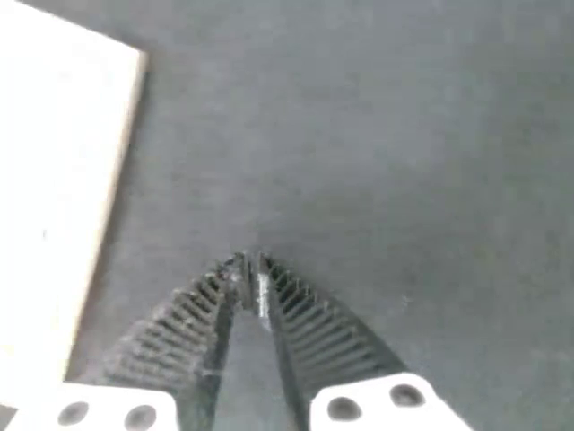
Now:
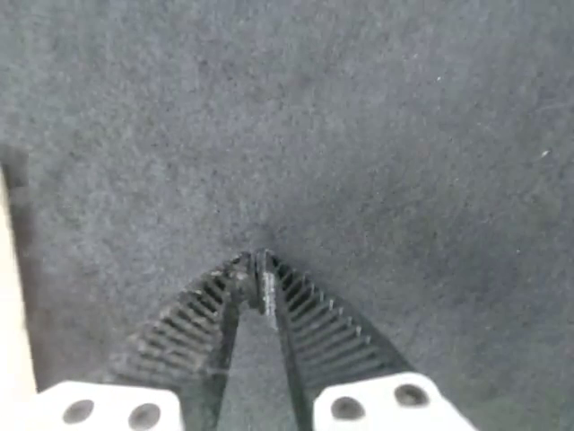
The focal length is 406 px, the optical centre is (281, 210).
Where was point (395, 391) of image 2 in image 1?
on the gripper
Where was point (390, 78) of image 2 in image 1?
out of view
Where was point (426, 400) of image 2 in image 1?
on the gripper
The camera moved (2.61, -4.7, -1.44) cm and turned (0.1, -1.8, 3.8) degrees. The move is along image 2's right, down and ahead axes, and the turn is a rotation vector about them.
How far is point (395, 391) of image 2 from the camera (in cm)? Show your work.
Same point in image 1: it moves with the camera, so can't triangulate
Depth by eye ≈ 7.7 cm
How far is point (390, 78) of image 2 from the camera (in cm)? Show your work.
Same point in image 1: out of view, so can't triangulate
Depth by eye ≈ 11.8 cm
